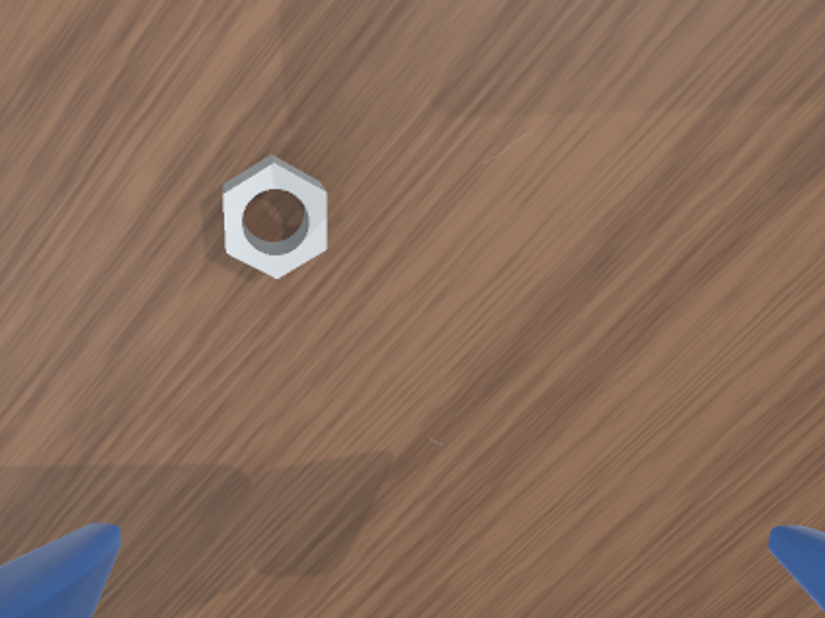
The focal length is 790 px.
Measured sideways from the fingers, the position of the nut is 1.1 inches left.
Relative to the end effector, the spot at <184, 176> falls on the left.
Depth-wise, along the approach, the nut lies in front of the fingers by 3.5 inches.
